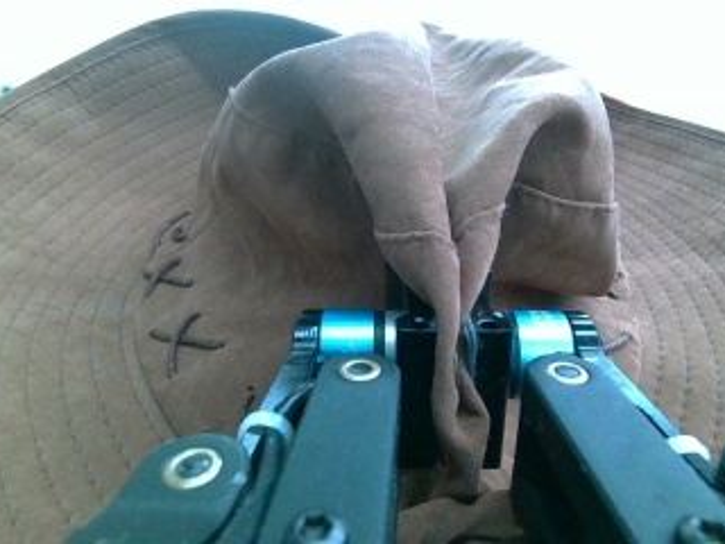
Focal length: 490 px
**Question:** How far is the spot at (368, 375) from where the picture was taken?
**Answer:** 7.2 centimeters

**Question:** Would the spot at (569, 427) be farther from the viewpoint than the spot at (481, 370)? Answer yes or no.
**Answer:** no

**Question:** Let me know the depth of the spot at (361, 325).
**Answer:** 8.7 centimeters

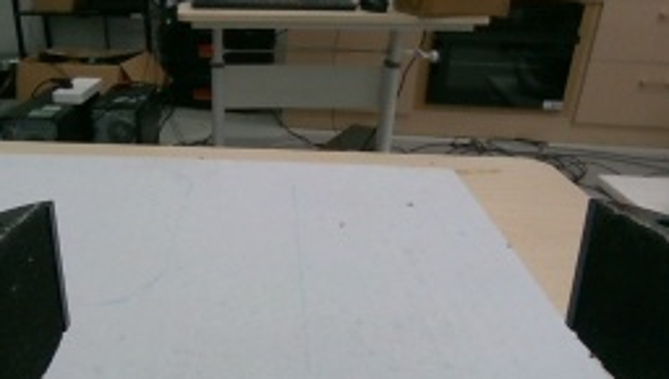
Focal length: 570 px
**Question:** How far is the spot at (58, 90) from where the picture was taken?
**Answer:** 167.5 centimeters

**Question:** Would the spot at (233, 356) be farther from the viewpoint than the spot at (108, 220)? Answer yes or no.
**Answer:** no

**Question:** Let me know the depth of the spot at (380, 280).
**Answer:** 30.7 centimeters

